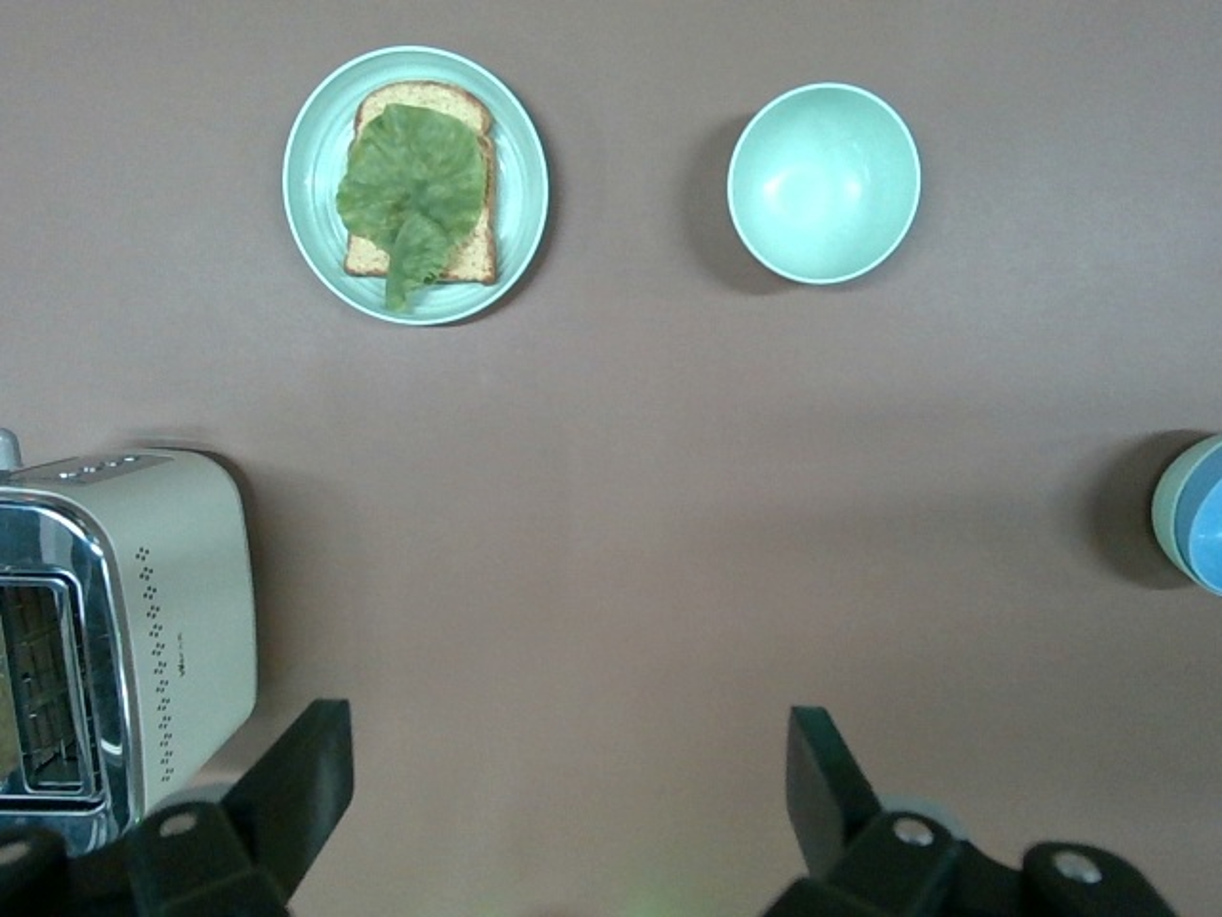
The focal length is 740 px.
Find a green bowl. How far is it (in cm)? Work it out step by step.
Position in the image: (825, 167)
Endpoints: (823, 85), (823, 283)
Apparent span = 283 - 85 = 198 px
Actual span ≈ 13.5 cm
Distance from the camera = focal length · actual span / apparent span = 740 · 13.5 / 198 = 50.5 cm
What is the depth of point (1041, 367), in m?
0.591
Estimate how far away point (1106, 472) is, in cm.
60.6
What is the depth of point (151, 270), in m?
0.587
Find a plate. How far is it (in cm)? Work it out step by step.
Position in the image: (316, 157)
Endpoints: (416, 46), (416, 323)
Apparent span = 323 - 46 = 277 px
Actual span ≈ 20.0 cm
Distance from the camera = focal length · actual span / apparent span = 740 · 20.0 / 277 = 53.4 cm
